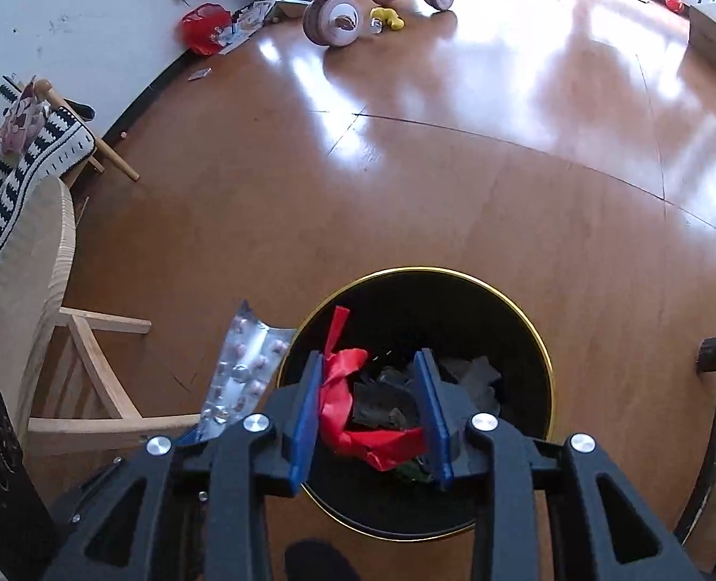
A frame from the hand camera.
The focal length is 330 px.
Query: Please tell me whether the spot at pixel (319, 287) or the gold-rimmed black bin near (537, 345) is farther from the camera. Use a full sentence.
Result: For the spot at pixel (319, 287) versus the gold-rimmed black bin near (537, 345), the deeper object is the spot at pixel (319, 287).
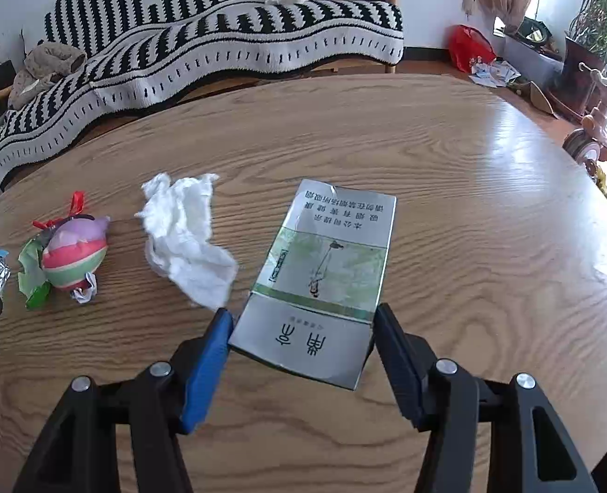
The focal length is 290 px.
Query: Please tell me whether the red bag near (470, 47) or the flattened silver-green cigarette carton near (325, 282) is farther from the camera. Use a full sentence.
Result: For the red bag near (470, 47) versus the flattened silver-green cigarette carton near (325, 282), the deeper object is the red bag.
